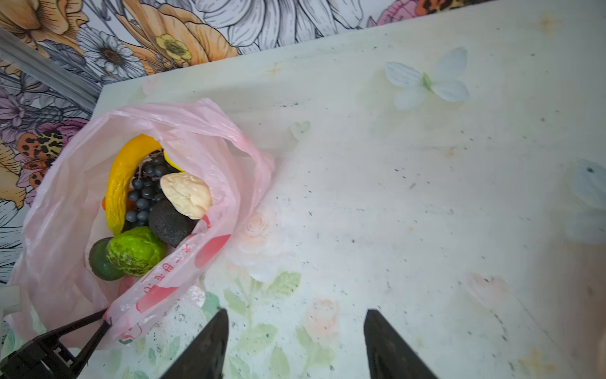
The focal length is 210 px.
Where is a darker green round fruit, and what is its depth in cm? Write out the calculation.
Position in the image: (98, 262)
Edge pixels: (98, 240), (110, 280)
Span in pixels = sqrt((110 - 98)^2 + (280 - 240)^2) = 42 px
Real span: about 6.2 cm
Distance = focal length * real span / span in pixels = 210 * 6.2 / 42 = 31.0 cm
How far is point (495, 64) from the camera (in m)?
0.273
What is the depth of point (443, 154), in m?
0.264
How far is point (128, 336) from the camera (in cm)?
31.1
